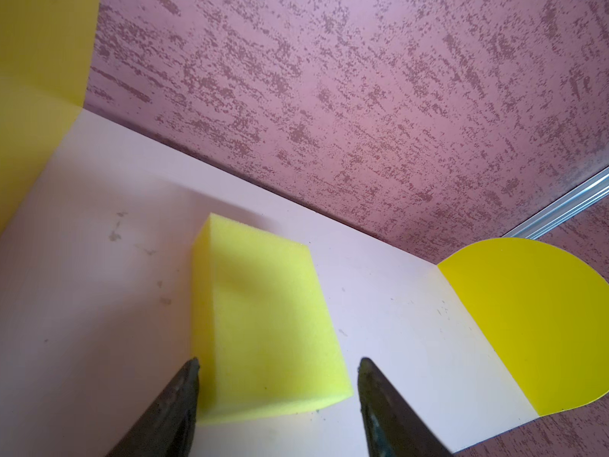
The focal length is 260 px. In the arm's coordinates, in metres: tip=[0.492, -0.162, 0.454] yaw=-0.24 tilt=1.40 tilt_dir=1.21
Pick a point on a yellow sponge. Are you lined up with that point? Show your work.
Yellow sponge: pixel (267, 351)
Spot straight below the gripper: (261, 386)
Offset right in the image: about 0.002 m
Offset up in the image: about 0.014 m
Image right, in the arm's axes = (cos(yaw), sin(yaw)) = (cos(-0.24), sin(-0.24)) = (0.971, -0.238)
Image up, in the arm's axes = (-sin(yaw), cos(yaw)) = (0.238, 0.971)
Move = offset right * image right + offset up * image up = 0.002 * (0.971, -0.238) + 0.014 * (0.238, 0.971) = (0.005, 0.013) m
Goal = tip + move = (0.492, -0.162) + (0.005, 0.013) = (0.497, -0.149) m
Distance to move = sqrt(0.005^2 + 0.013^2) = 0.014 m
Lined up (within 0.02 m)? 0.014 < 0.02, so yes
